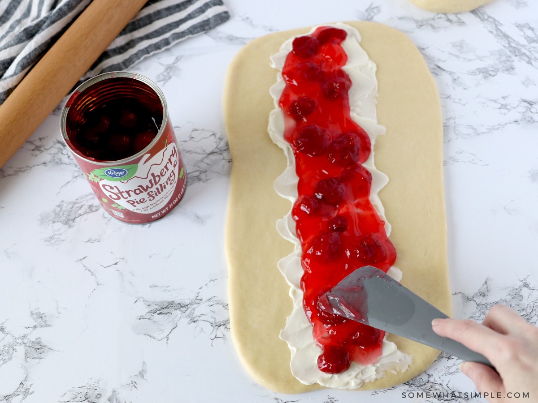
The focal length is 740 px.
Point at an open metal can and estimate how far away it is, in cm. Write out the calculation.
Location: (125, 145)
Opposite edges: (95, 77), (158, 218)
Span in pixels = √((158 - 95)² + (218 - 77)²) = 154 px
Real span ≈ 14.0 cm
Depth = focal length × real span / span in pixels = 740 × 14.0 / 154 = 67.3 cm
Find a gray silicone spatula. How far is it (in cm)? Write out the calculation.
Location: (391, 309)
Opposite edges: (338, 284), (491, 366)
Span in pixels = √((491 - 338)² + (366 - 284)²) = 174 px
Real span ≈ 14.6 cm
Depth = focal length × real span / span in pixels = 740 × 14.6 / 174 = 62.1 cm
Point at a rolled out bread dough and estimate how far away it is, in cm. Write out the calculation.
Location: (266, 207)
Opposite edges: (272, 389), (382, 27)
Span in pixels = √((382 - 272)² + (389 - 27)²) = 378 px
Real span ≈ 37.1 cm
Depth = focal length × real span / span in pixels = 740 × 37.1 / 378 = 72.6 cm
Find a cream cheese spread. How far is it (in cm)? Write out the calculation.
Location: (287, 224)
Opposite edges: (327, 385), (332, 25)
Span in pixels = √((332 - 327)² + (385 - 25)²) = 360 px
Real span ≈ 34.4 cm
Depth = focal length × real span / span in pixels = 740 × 34.4 / 360 = 70.7 cm
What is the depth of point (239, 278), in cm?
68.8
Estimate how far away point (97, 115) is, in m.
0.670
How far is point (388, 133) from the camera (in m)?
0.746
